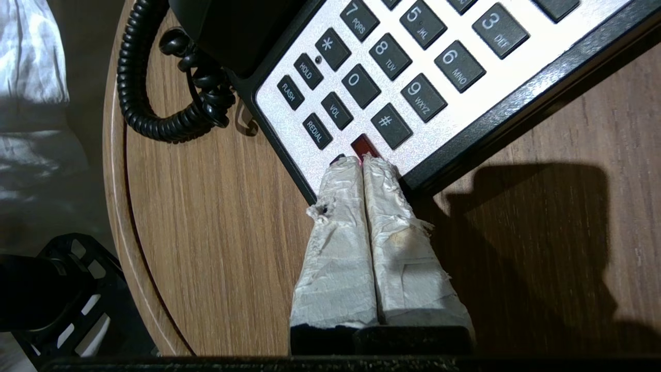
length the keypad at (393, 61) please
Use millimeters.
15 millimeters
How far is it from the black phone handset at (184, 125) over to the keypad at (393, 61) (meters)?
0.141 meters
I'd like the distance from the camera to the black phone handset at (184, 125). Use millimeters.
204 millimeters
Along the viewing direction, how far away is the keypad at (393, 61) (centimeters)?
12.0 centimeters
